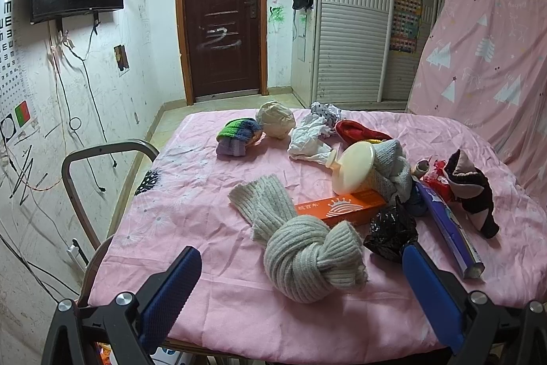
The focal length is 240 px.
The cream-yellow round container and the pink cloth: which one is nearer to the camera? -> The pink cloth
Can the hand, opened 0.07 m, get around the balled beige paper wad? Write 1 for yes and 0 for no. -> 1
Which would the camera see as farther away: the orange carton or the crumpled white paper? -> The crumpled white paper
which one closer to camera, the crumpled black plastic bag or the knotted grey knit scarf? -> The knotted grey knit scarf
